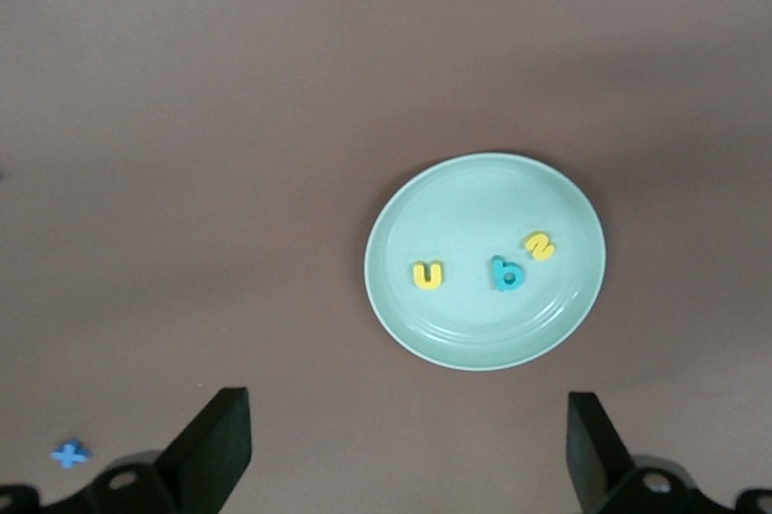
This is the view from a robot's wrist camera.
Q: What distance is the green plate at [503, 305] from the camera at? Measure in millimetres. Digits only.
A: 477
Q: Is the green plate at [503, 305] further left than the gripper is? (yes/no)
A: no
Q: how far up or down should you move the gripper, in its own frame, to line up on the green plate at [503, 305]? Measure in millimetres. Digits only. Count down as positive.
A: 64
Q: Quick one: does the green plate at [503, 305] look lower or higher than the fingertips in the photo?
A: higher
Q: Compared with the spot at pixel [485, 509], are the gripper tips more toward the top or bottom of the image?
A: top
